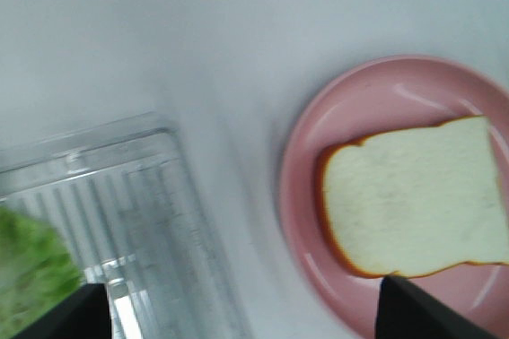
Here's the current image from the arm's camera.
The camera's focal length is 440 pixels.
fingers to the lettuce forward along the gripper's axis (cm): 13.5
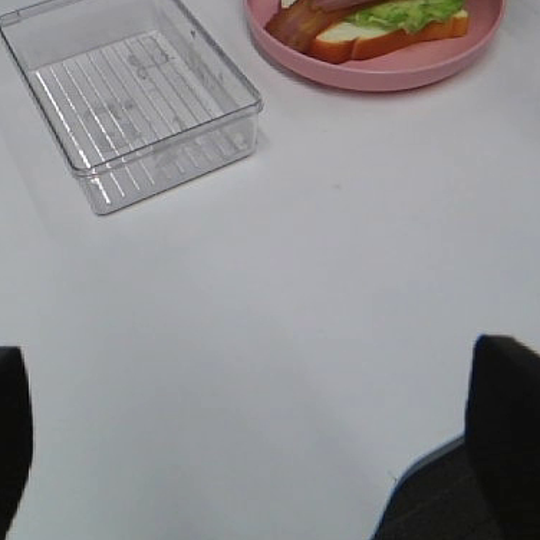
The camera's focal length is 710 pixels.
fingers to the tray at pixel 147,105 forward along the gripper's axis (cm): 43.0
